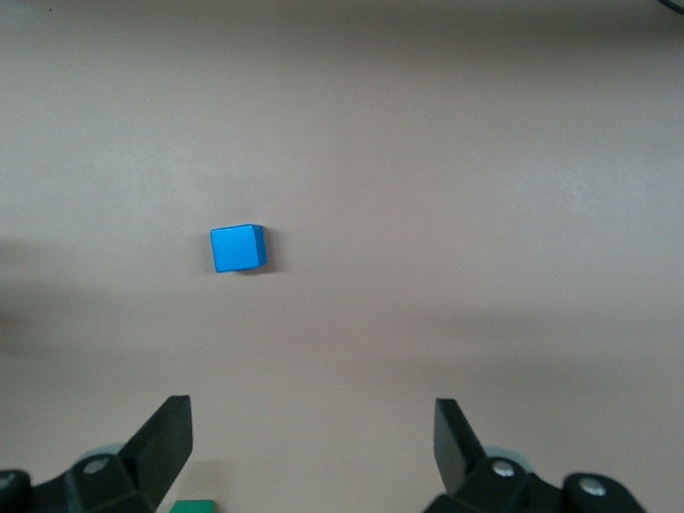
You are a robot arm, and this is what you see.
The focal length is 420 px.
<question>The spot at pixel (218, 122) and the spot at pixel (142, 459): which one is nearer to the camera? Use a full sentence.</question>
<answer>Looking at the spot at pixel (218, 122) and the spot at pixel (142, 459), what sits nearer the lens is the spot at pixel (142, 459).</answer>
<question>So how far away from us is the spot at pixel (159, 131) in this picture? No need to be exact. Use a full sentence.</question>
<answer>The spot at pixel (159, 131) appears at a camera distance of 494 millimetres.</answer>
<question>Determine the distance from the spot at pixel (218, 122) to the spot at pixel (547, 341). No need to be exact. Use a full sentence.</question>
<answer>The segment joining the spot at pixel (218, 122) and the spot at pixel (547, 341) has a length of 482 millimetres.</answer>
<question>Please tell me the depth of the spot at pixel (626, 119) as seen from the camera. No need to be exact. Use a full sentence.</question>
<answer>From the viewpoint of this photo, the spot at pixel (626, 119) is 488 millimetres away.</answer>
<question>I'd like the distance from the camera to the spot at pixel (45, 84). No need to be exact. Use a full sentence.</question>
<answer>The camera sees the spot at pixel (45, 84) at a depth of 492 millimetres.</answer>
<question>Depth estimate for the spot at pixel (473, 80), please. No need to be exact. Use a full sentence.</question>
<answer>The spot at pixel (473, 80) is at a depth of 487 millimetres.</answer>
<question>Tell me how far into the scene the spot at pixel (547, 341) sits, measured from the camera. No need to be exact. Use a full sentence.</question>
<answer>Relative to the camera, the spot at pixel (547, 341) sits at a depth of 509 millimetres.</answer>
